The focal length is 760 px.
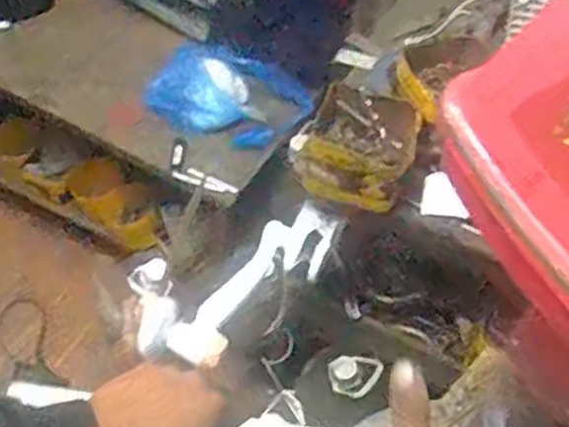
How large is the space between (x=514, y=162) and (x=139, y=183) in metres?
1.341

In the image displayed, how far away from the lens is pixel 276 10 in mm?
1535

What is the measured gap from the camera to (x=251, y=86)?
1410 millimetres

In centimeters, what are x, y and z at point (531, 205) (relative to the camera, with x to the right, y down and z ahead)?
(8.0, -0.3, 24.7)

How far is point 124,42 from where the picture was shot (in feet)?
5.115

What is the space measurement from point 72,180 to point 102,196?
0.092 m

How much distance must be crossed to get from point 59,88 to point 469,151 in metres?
1.445

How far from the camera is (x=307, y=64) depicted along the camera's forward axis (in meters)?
1.578

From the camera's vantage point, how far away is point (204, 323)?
981mm

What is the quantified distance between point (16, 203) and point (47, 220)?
0.301ft

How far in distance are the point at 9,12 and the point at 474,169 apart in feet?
4.982

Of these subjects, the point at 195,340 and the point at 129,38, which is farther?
the point at 129,38

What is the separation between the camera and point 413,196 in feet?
3.060

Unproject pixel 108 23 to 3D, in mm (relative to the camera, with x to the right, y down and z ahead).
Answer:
(-368, -398, 1567)

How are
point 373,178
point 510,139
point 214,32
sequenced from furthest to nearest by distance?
1. point 214,32
2. point 373,178
3. point 510,139

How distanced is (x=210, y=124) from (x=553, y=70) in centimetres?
122.8

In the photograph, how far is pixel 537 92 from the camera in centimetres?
24.8

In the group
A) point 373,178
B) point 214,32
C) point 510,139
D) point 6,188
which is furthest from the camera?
point 6,188

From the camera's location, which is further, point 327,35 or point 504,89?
point 327,35

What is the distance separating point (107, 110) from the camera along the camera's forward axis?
5.139 feet

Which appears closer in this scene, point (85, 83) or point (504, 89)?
point (504, 89)

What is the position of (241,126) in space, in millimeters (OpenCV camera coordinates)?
(-81, -166, 1433)

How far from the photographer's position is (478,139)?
0.867 ft
